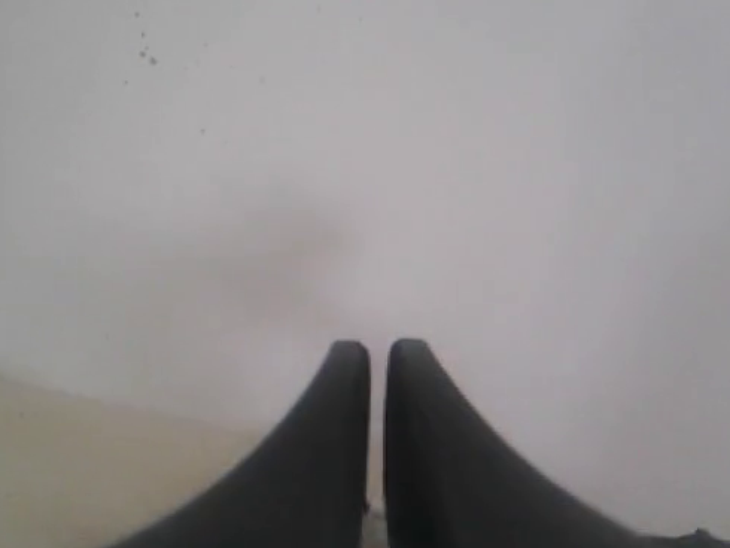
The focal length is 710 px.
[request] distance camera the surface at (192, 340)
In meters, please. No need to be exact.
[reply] The camera is 0.71 meters from the surface at (192, 340).
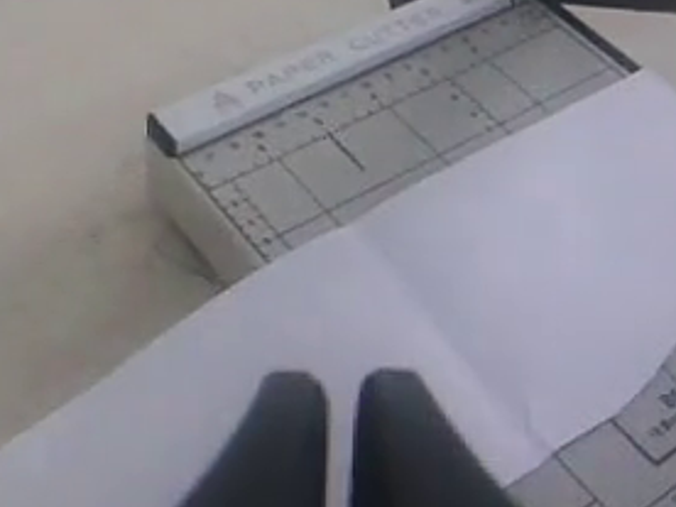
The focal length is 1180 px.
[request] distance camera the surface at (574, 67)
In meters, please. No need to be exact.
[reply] The camera is 0.47 meters from the surface at (574, 67).
